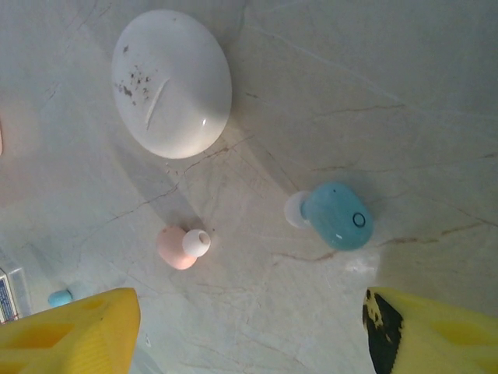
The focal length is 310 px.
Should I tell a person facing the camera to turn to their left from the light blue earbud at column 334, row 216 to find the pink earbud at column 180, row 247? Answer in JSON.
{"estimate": "no"}
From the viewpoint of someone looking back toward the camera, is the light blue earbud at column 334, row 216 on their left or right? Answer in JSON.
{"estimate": "left"}
